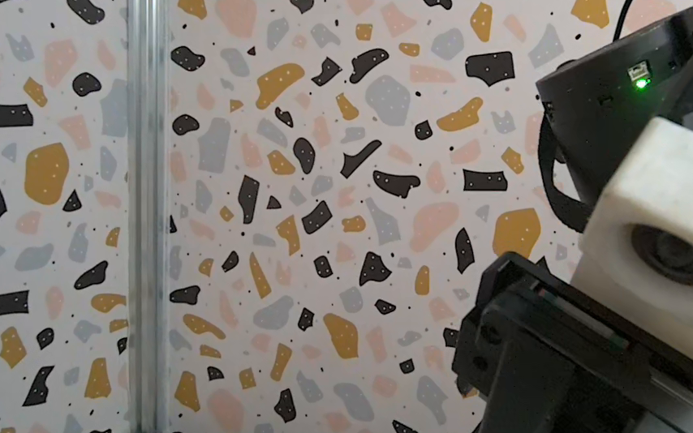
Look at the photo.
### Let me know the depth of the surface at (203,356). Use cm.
Approximately 79 cm

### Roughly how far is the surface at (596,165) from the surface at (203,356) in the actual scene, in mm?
Approximately 693 mm

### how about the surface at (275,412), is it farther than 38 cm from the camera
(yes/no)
Yes

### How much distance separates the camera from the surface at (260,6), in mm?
Approximately 703 mm

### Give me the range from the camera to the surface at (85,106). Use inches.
Approximately 28 in

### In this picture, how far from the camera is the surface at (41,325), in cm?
Approximately 68 cm

